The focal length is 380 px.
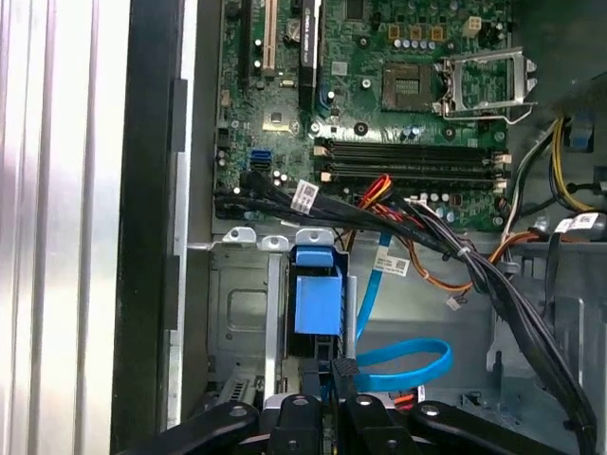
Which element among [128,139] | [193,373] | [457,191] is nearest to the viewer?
[128,139]

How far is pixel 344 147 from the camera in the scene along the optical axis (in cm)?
30.8

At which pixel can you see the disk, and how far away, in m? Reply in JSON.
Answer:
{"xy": [317, 305], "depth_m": 0.173}

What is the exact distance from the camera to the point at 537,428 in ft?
0.89

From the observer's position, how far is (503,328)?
0.27m

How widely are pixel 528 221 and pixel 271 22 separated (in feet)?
0.91

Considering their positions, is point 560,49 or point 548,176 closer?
point 560,49

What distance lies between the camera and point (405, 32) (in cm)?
32.0

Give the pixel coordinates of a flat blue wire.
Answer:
[403,381]

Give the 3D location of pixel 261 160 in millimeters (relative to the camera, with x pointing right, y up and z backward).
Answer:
(-33, 58, -310)

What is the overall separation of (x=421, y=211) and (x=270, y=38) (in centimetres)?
18.5

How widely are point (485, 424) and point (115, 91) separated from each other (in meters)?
0.36

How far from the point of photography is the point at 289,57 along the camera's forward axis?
1.038 ft

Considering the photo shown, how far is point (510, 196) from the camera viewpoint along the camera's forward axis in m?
0.32

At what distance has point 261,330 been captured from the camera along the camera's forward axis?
32.5 cm

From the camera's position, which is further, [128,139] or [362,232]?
[362,232]

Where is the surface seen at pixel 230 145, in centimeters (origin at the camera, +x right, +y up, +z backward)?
(-5.8, 7.1, -30.9)

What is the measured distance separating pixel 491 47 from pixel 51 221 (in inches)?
16.20

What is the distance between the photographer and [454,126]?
318 millimetres
